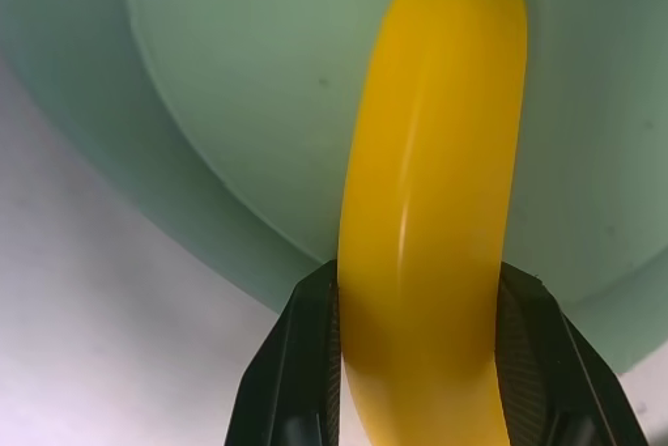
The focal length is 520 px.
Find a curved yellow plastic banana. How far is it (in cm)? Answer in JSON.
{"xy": [429, 175], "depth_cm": 10.5}
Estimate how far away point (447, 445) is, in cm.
12.4
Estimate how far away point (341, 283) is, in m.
0.119
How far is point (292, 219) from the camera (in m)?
0.143
